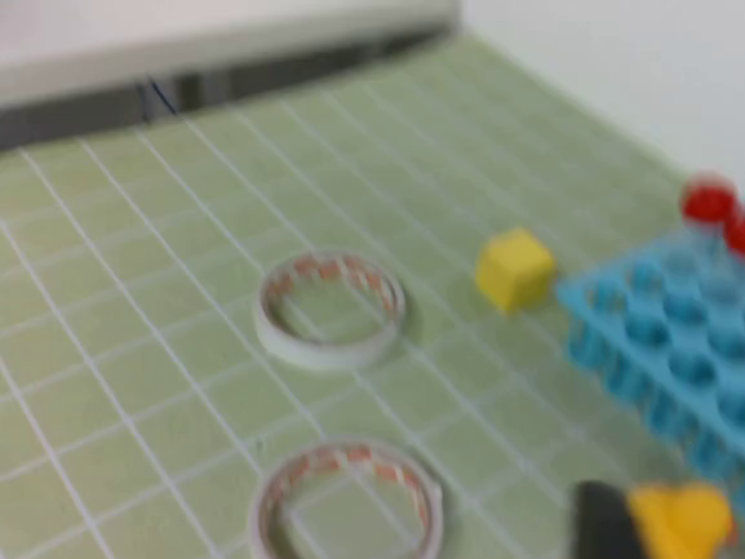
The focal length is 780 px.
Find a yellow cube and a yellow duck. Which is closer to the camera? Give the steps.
Yellow cube: at (514, 265), depth ≈ 52.4 cm
Yellow duck: at (684, 522), depth ≈ 38.6 cm
Depths: 38.6 < 52.4
Closer to the camera: yellow duck
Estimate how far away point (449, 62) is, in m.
0.762
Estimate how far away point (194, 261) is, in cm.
54.3
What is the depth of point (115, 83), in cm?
66.8
